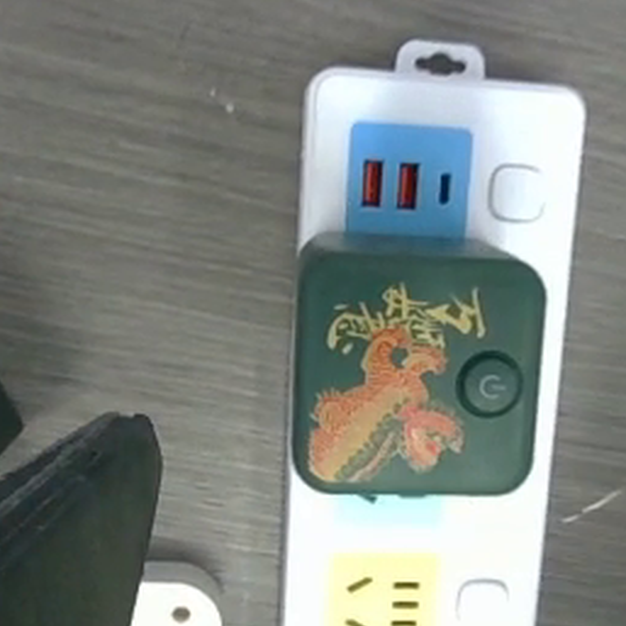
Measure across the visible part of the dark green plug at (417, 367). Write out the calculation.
True span ≈ 5.5 cm
Edges: (296, 361), (537, 374)
Span in pixels = sqrt((537 - 296)^2 + (374 - 361)^2) = 241 px
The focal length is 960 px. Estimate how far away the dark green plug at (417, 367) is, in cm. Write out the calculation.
Distance = focal length * true span / span in pixels = 960 * 5.5 / 241 = 21.9 cm
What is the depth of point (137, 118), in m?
0.28
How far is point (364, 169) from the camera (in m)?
0.26
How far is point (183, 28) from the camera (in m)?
0.28
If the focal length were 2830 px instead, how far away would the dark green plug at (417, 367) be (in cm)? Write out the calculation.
Distance = focal length * true span / span in pixels = 2830 * 5.5 / 241 = 64.6 cm
